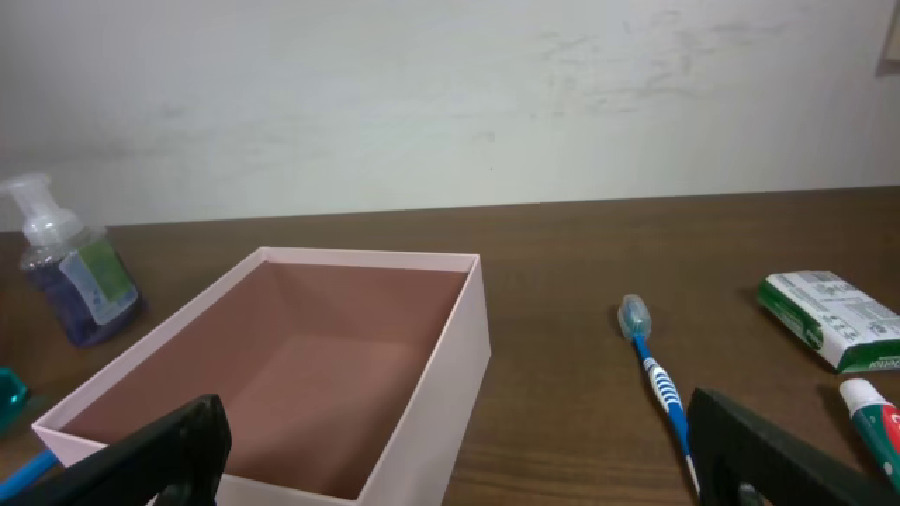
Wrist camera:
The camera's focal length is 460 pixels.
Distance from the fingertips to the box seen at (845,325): 341 millimeters.
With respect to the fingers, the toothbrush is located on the right.
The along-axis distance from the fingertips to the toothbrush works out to 237 millimeters.
